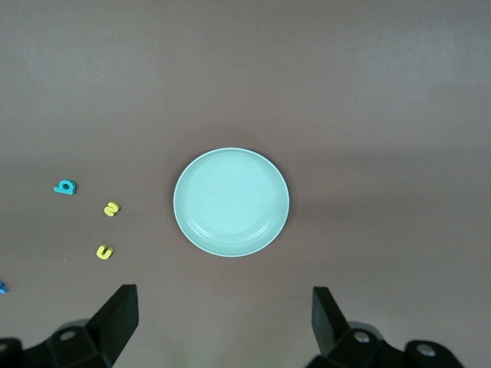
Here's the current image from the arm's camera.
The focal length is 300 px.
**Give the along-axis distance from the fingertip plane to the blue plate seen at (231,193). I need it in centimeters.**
36.5

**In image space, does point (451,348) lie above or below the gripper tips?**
below

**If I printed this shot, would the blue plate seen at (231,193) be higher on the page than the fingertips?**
yes

